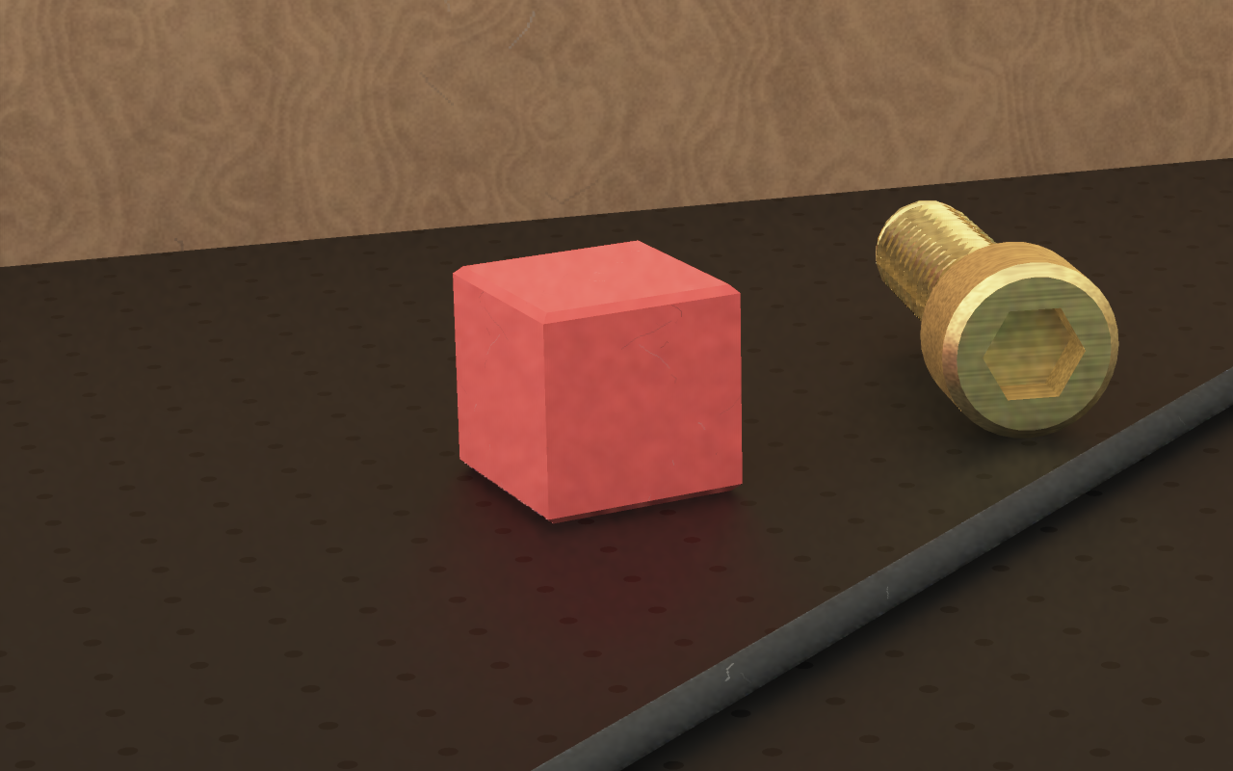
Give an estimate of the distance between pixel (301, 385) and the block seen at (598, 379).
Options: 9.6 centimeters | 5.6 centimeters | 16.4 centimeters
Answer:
9.6 centimeters
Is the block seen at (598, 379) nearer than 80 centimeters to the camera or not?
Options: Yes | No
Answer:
Yes
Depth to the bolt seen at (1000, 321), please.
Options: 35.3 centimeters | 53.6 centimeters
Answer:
53.6 centimeters
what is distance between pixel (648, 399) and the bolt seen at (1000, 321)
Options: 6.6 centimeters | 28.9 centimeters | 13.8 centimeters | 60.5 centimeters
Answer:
6.6 centimeters
